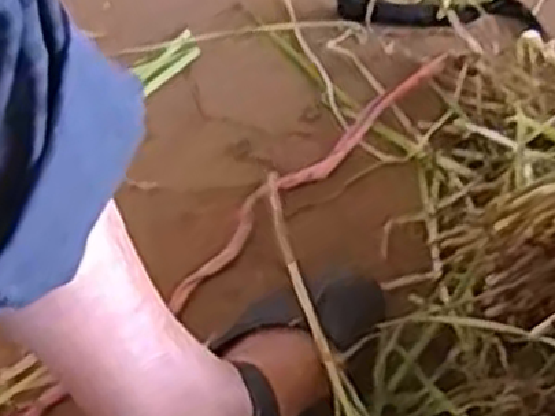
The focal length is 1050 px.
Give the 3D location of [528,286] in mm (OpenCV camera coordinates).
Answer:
(146, 46, 603)

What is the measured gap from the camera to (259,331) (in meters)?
0.664

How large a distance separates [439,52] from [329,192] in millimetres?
155

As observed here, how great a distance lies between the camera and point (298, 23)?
0.862 m

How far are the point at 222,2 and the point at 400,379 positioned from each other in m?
0.371

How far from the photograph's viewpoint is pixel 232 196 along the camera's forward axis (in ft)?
2.533

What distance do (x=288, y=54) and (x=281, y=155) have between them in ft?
0.326

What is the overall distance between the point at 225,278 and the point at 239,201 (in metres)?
0.065

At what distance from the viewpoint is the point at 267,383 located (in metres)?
0.603

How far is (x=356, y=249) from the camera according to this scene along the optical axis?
2.441 ft

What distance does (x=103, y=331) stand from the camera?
19.98 inches

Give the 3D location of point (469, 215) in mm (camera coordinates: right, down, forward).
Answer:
(136, 5, 737)

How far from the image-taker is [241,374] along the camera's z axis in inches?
23.88

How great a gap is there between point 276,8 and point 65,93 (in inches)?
17.62

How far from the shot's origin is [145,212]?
76.4 centimetres

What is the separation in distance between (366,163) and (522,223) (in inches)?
8.26

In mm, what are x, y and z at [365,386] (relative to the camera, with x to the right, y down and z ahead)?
(56, 113, 658)

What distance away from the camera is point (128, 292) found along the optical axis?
1.688 ft
